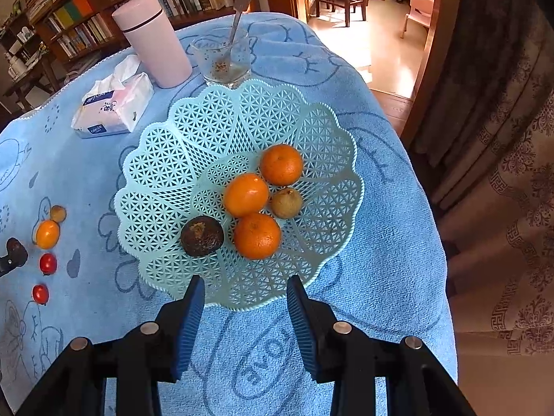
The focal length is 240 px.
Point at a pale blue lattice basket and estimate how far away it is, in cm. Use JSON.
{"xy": [214, 135], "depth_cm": 25.5}
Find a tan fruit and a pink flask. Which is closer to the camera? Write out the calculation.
Tan fruit: at (286, 202), depth ≈ 20.2 cm
Pink flask: at (154, 51), depth ≈ 26.7 cm
Comparison: 20.2 < 26.7
Answer: tan fruit
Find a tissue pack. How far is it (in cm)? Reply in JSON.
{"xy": [112, 108], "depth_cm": 27.6}
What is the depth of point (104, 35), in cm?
107.3
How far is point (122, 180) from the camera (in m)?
0.282
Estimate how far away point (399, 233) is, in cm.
17.0
